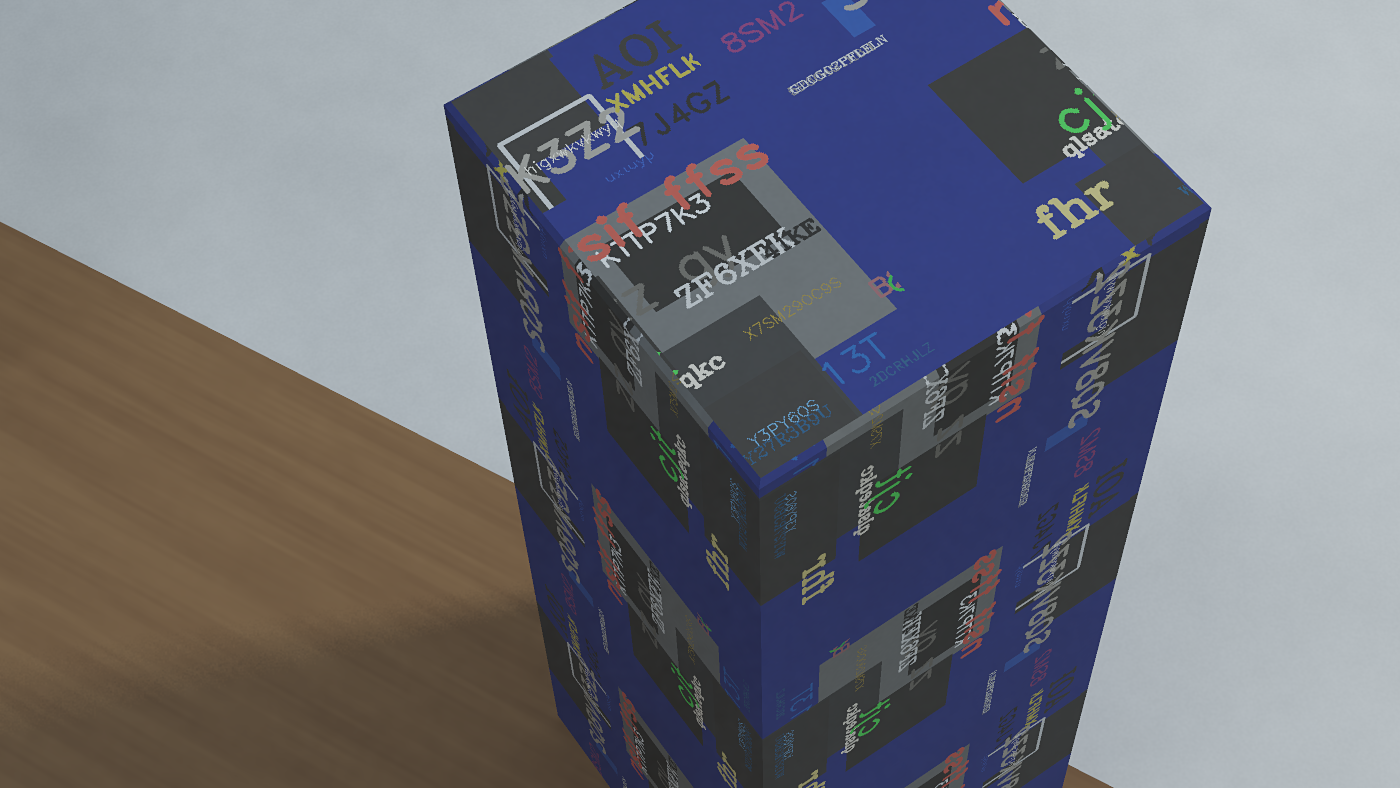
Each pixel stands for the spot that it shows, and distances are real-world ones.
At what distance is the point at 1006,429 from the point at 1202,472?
0.669ft

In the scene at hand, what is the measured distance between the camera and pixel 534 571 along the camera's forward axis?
0.426m

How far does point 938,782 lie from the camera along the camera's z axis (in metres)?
0.413

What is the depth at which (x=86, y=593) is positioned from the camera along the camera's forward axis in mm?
500

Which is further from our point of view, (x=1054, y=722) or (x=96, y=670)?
(x=96, y=670)

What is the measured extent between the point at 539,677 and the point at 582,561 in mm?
104

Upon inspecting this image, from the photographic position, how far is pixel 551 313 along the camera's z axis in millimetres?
324

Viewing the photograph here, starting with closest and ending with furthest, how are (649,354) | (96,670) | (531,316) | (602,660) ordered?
1. (649,354)
2. (531,316)
3. (602,660)
4. (96,670)

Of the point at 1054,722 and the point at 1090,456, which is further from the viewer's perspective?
the point at 1054,722

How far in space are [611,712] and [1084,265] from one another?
165 mm

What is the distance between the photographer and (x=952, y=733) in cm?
39.8

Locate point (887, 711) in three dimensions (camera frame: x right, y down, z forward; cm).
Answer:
(2.9, 4.9, 37.0)

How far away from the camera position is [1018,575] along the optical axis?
36.1 centimetres

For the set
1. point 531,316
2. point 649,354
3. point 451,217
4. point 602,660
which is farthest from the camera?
point 451,217

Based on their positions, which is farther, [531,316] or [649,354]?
[531,316]

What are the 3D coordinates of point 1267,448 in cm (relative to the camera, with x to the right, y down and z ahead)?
(12.1, 1.2, 51.2)

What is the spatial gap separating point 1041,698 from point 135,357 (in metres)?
0.226

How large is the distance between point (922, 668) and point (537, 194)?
10.4 cm

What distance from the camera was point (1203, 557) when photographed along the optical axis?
49.8 cm

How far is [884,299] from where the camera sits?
297mm

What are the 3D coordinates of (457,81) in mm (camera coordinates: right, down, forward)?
(-58, -74, 571)

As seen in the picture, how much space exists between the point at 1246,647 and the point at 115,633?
23.1cm

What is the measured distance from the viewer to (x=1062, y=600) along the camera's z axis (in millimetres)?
382
